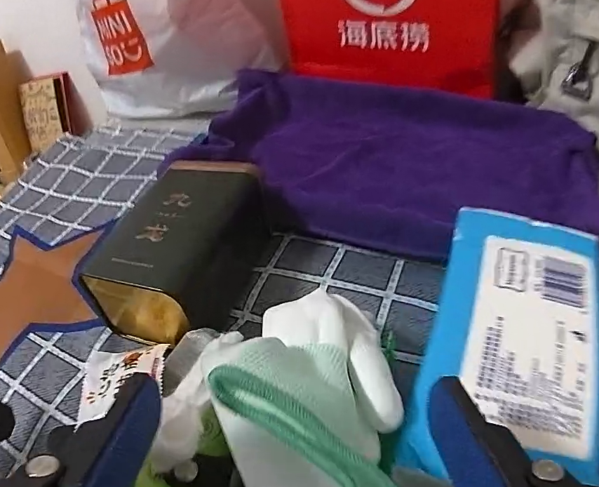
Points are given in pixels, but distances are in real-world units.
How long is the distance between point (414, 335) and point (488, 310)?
69 mm

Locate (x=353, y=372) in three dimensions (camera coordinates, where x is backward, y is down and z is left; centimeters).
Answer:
(-16.2, 5.0, -2.1)

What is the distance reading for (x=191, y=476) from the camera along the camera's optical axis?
0.16 metres

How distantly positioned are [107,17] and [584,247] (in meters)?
0.49

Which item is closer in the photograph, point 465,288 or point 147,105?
point 465,288

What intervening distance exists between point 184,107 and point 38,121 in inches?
21.98

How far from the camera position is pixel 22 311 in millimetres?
295

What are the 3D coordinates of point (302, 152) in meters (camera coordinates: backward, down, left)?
(-0.400, -0.085, -0.003)

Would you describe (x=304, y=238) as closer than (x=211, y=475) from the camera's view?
No

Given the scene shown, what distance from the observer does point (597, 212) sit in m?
0.26

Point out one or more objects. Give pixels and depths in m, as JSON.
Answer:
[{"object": "blue box", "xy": [524, 344], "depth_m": 0.168}]

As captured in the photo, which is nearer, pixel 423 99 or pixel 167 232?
pixel 167 232

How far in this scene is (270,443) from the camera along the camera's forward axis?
12.8 cm

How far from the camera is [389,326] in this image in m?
0.25

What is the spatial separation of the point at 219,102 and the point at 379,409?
411mm

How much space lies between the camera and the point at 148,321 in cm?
24.1

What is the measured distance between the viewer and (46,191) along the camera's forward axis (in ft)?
1.41

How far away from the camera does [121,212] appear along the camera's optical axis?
1.241 feet
